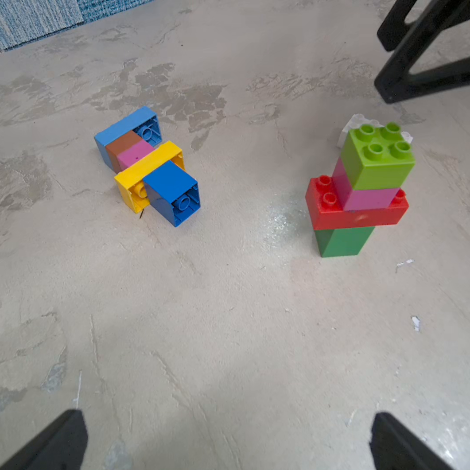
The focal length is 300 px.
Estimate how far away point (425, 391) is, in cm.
19.5
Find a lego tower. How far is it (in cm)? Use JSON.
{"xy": [356, 200], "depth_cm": 19.1}
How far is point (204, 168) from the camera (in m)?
0.298
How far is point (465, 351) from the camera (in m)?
0.208
